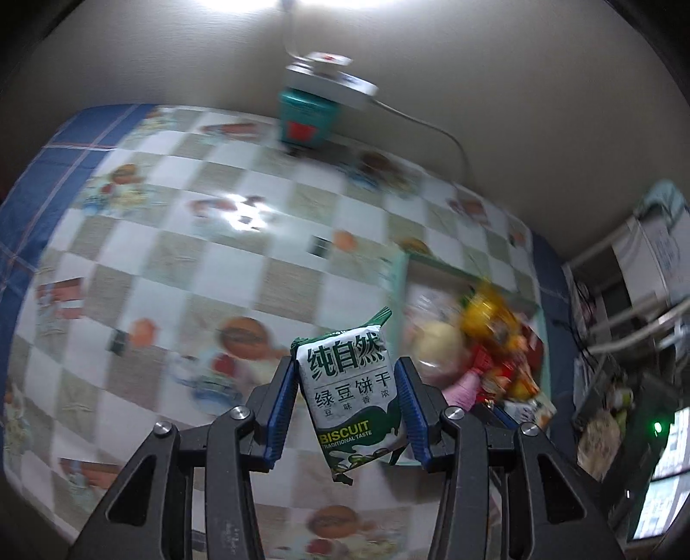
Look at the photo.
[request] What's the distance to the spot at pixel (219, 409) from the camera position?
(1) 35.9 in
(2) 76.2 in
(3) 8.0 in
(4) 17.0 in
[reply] 3
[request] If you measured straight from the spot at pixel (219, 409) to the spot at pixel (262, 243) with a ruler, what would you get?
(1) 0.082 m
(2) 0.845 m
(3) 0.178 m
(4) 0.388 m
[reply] 3
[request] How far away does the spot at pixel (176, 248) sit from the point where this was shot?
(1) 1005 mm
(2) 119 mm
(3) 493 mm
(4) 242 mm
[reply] 4
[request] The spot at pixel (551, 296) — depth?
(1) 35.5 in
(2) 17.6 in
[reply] 2
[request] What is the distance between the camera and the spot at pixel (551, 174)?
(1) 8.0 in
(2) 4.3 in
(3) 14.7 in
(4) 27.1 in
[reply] 3
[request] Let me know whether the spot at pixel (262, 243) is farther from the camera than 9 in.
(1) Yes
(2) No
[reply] 1
